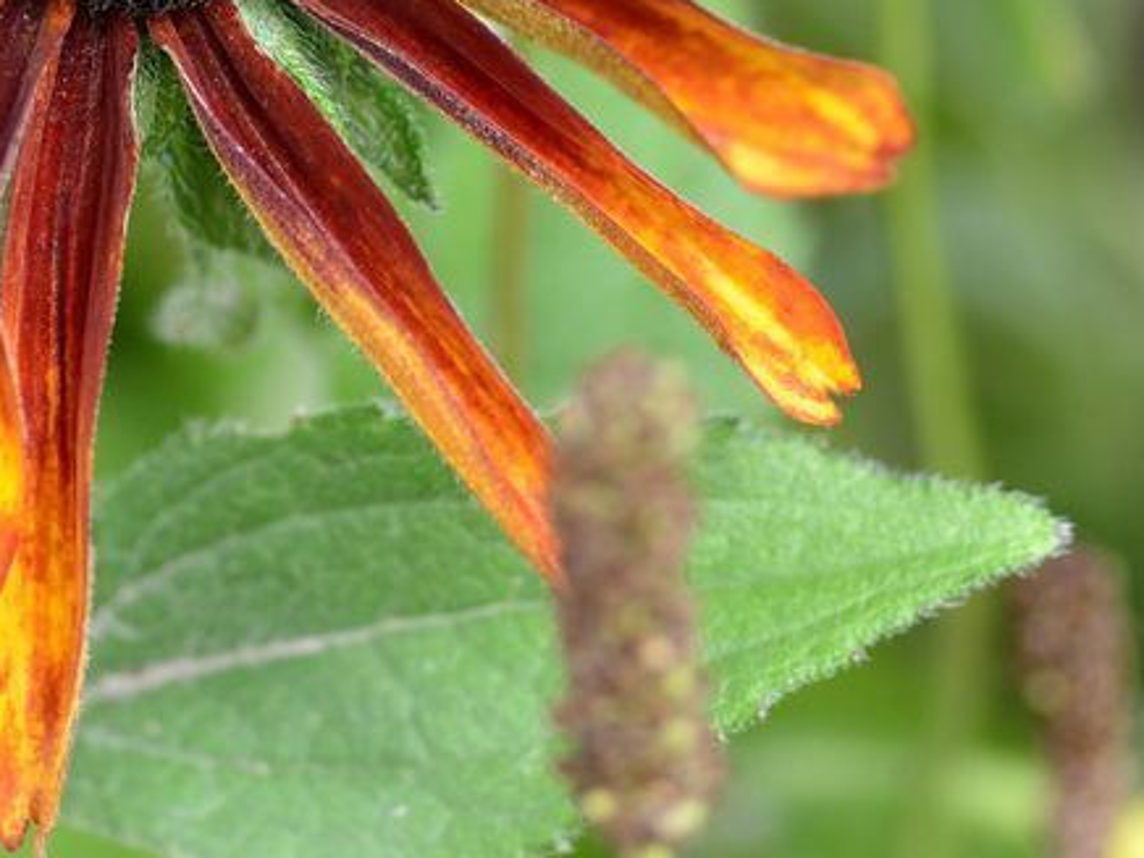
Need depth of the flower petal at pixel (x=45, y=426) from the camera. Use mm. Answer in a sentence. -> In camera coordinates, the flower petal at pixel (x=45, y=426) has a depth of 232 mm.
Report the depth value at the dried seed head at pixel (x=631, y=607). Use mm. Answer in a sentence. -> From where the picture was taken, the dried seed head at pixel (x=631, y=607) is about 202 mm away.
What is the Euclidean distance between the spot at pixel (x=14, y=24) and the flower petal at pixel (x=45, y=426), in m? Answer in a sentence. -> The direct distance between the spot at pixel (x=14, y=24) and the flower petal at pixel (x=45, y=426) works out to 0.020 m.
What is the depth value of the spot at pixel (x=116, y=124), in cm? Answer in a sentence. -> Measured from the camera, the spot at pixel (x=116, y=124) is 24.0 cm away.
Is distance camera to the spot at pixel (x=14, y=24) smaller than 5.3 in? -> No
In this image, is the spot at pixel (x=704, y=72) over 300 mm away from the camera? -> No
